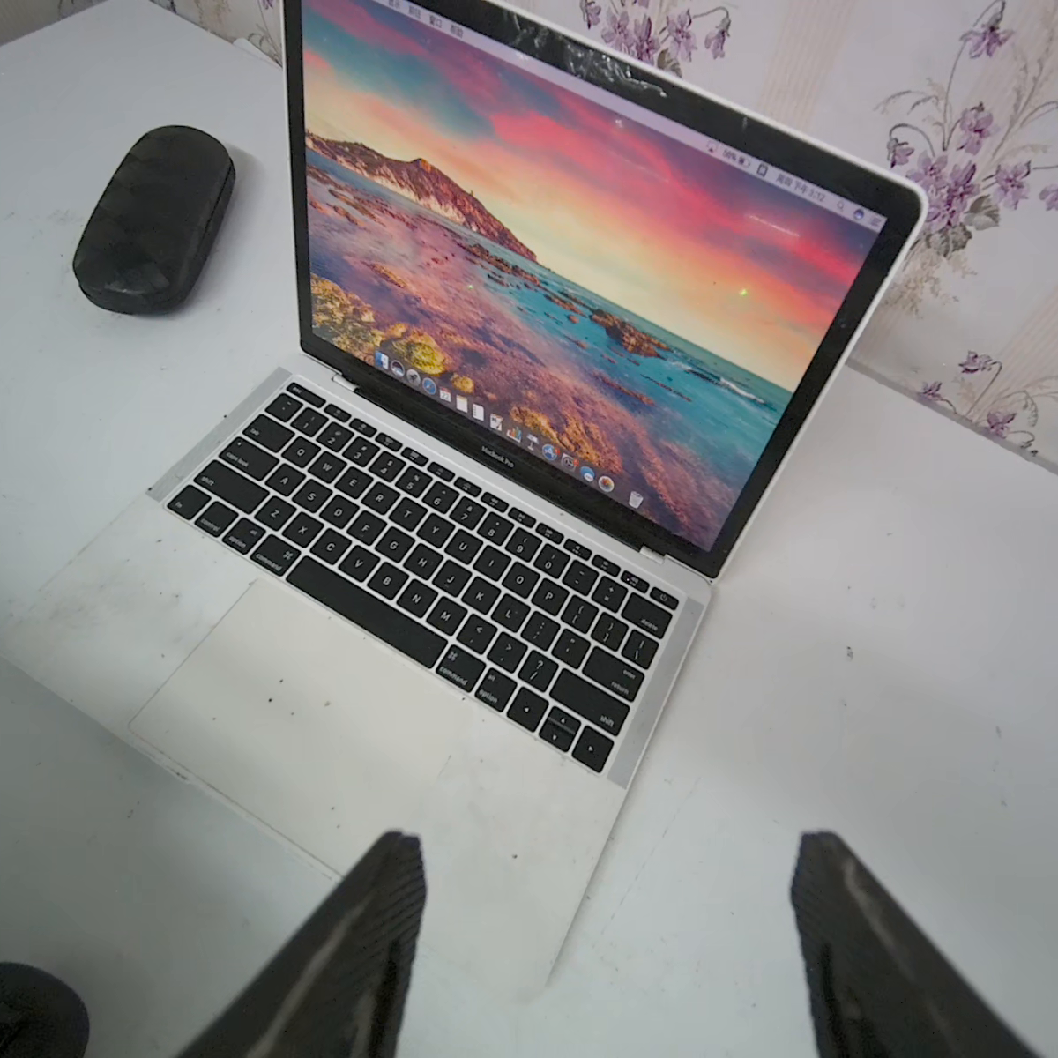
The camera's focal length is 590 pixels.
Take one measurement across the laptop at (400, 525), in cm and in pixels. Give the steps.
Real size ≈ 34.6 cm
Opposite edges: (255, 819), (630, 61)
Size in pixels = √((630 − 255)² + (819 − 61)²) = 846 px
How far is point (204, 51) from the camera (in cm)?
53.7
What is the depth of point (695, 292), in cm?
26.7
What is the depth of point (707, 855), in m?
0.292
